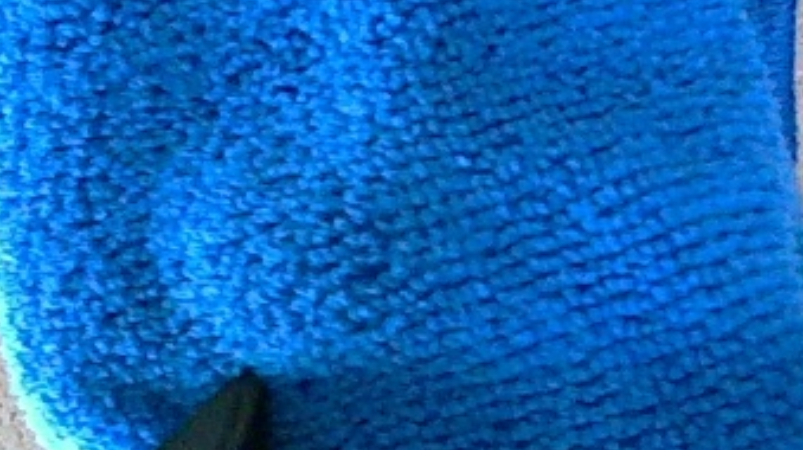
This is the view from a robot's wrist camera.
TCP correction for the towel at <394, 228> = 1.4 centimetres to the left / 2.3 centimetres up.
